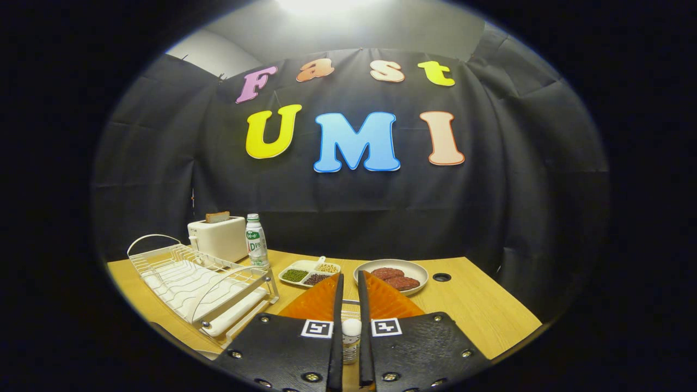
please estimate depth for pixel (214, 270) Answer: 36 cm
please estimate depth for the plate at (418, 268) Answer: 45 cm
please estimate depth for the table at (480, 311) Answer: 22 cm
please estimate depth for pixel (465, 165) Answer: 64 cm
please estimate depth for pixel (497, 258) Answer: 58 cm
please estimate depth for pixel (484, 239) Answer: 62 cm
